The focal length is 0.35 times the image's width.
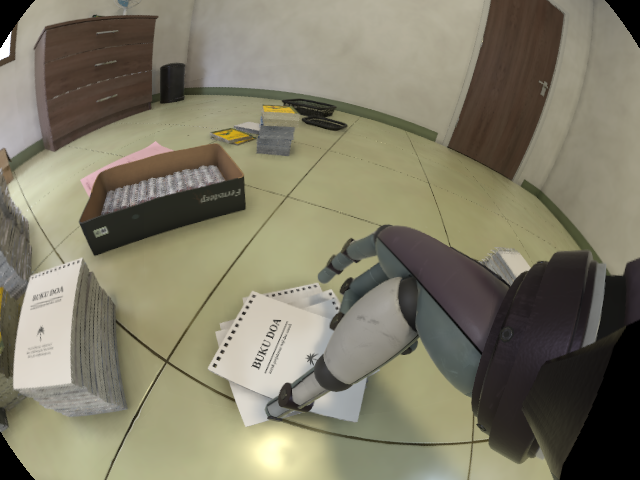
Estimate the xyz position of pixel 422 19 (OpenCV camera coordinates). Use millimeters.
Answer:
(803, -1728, 1014)

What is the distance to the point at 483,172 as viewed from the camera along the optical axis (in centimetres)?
131.3

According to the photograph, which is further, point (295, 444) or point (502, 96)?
point (502, 96)

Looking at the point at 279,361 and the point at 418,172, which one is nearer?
the point at 279,361

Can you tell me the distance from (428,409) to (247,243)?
1.205ft

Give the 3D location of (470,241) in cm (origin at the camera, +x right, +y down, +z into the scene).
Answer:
(40.4, 0.4, 51.0)

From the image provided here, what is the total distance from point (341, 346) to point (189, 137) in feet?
3.110

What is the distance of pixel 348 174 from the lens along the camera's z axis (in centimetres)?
65.2

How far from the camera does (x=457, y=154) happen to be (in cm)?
151.6

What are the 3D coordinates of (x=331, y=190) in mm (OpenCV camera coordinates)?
(29, -124, 553)

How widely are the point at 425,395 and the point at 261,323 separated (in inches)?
8.83

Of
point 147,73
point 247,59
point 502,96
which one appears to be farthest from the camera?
point 247,59

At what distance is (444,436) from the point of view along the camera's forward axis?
170 millimetres

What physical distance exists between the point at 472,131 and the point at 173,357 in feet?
7.323

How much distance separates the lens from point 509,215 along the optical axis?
0.772m

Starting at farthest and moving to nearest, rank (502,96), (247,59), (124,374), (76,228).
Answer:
(247,59)
(502,96)
(76,228)
(124,374)

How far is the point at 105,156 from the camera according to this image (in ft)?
1.791

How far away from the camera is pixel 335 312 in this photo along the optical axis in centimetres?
26.0

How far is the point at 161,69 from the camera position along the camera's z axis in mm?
1214

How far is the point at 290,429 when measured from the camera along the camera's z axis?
0.566ft

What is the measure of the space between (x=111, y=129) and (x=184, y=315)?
4.773ft

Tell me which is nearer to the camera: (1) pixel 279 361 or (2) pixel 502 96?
(1) pixel 279 361

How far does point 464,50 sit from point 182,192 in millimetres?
2124
